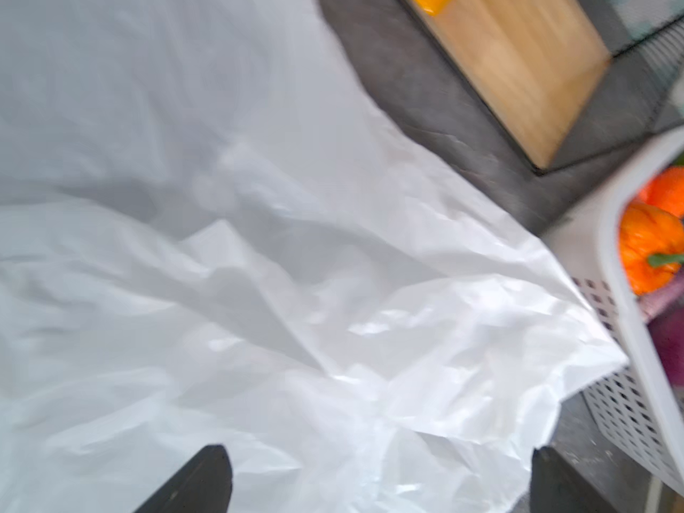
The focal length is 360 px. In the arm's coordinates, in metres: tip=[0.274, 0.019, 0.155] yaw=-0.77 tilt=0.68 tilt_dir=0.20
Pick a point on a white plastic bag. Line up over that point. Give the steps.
White plastic bag: at (190, 287)
Going straight down, the gripper lands at: (302, 396)
Gap right in the picture: about -0.047 m
Gap up in the picture: about 0.047 m
Picture right, in the arm's axes = (cos(yaw), sin(yaw)) = (cos(-0.77), sin(-0.77)) = (0.718, -0.696)
Picture up, in the arm's axes = (-sin(yaw), cos(yaw)) = (0.696, 0.718)
Move = gap right * picture right + gap up * picture up = -0.047 * (0.718, -0.696) + 0.047 * (0.696, 0.718) = (-0.001, 0.066) m
New position = tip + move = (0.274, 0.019) + (-0.001, 0.066) = (0.273, 0.085) m
Length of the move = sqrt((-0.001)^2 + 0.066^2) = 0.066 m
Already lined up (within 0.02 m)? 0.066 >= 0.02, so no
